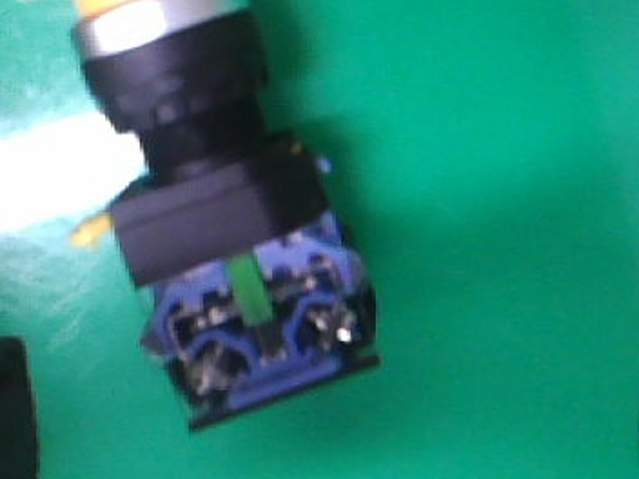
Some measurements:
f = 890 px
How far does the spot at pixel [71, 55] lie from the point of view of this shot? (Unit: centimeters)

16.7 cm

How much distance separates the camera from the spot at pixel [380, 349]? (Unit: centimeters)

17.9 cm

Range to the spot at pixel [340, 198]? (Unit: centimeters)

17.4 cm

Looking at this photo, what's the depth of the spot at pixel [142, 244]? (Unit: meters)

0.142 m

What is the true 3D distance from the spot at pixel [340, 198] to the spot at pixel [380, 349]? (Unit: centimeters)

3.1 cm

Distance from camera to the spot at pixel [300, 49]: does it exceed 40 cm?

no

